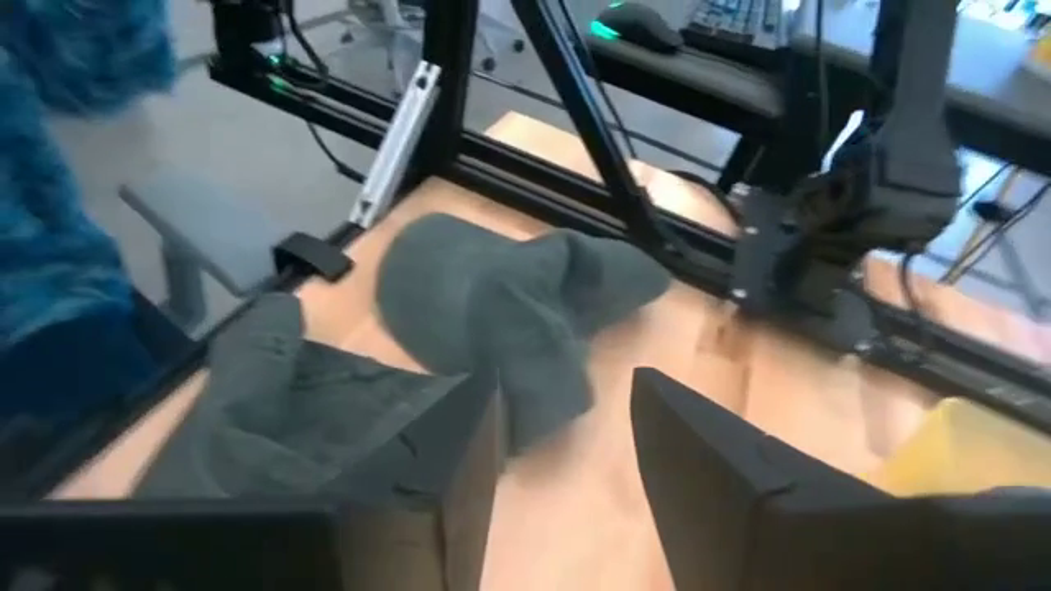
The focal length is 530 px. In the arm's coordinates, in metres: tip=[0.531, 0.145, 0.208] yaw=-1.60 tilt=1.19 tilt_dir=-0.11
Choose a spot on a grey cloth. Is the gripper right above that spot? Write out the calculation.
Grey cloth: pixel (498, 304)
Where the gripper would land: below the picture
Offset right in the picture ~ 0.003 m
Offset up in the picture ~ 0.179 m
Picture right, in the arm's axes = (cos(yaw), sin(yaw)) = (cos(-1.60), sin(-1.60)) = (-0.029, -1.000)
Picture up, in the arm's axes = (-sin(yaw), cos(yaw)) = (1.000, -0.029)
Move = offset right * picture right + offset up * picture up = 0.003 * (-0.029, -1.000) + 0.179 * (1.000, -0.029) = (0.179, -0.008) m
New position = tip + move = (0.531, 0.145) + (0.179, -0.008) = (0.710, 0.137) m
Length of the move = sqrt(0.179**2 + (-0.008)**2) = 0.179 m
Lined up (within 0.02 m)? 0.179 >= 0.02, so no
